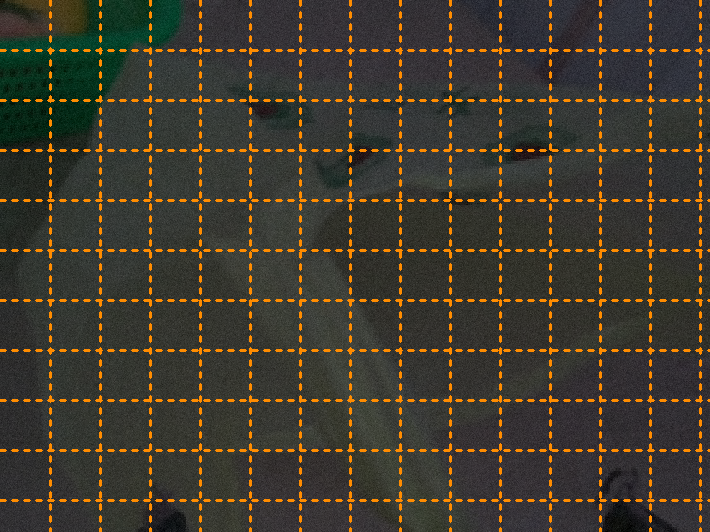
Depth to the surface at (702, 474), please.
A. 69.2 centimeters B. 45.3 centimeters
B
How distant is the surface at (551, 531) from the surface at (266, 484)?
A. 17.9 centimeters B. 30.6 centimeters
A
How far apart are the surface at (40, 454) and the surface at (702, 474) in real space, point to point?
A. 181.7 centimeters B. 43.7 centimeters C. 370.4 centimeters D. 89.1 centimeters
B
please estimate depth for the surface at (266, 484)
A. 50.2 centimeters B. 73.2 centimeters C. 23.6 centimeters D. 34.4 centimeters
D
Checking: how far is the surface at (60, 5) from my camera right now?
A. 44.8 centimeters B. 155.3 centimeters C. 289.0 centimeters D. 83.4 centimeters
A
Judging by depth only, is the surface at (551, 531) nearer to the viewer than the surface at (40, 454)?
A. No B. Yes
A
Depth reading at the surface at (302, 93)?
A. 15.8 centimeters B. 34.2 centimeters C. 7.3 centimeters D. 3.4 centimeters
B
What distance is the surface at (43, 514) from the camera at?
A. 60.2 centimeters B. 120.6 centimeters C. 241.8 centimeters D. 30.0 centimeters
D
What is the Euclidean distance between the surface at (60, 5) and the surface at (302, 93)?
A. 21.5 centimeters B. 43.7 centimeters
A
